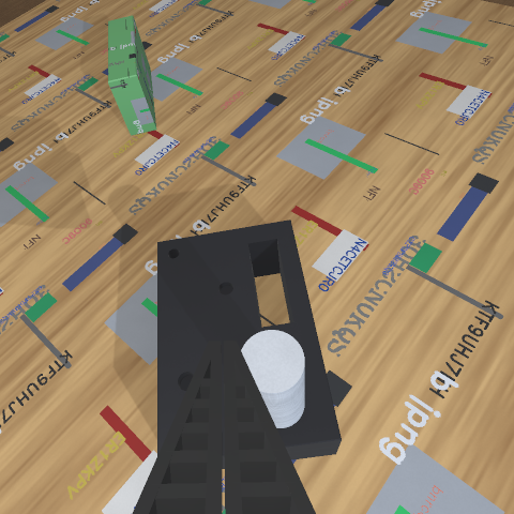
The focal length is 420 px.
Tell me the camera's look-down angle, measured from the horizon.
approximately 56°

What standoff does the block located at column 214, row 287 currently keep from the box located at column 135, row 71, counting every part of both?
approximately 15 cm

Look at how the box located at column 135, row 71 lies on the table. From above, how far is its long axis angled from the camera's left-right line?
approximately 78°

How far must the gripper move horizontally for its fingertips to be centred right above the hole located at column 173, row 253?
approximately 10 cm

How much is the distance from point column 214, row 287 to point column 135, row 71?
approximately 20 cm

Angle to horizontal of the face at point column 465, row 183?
approximately 0°

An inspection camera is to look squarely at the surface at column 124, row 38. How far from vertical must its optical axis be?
approximately 0°

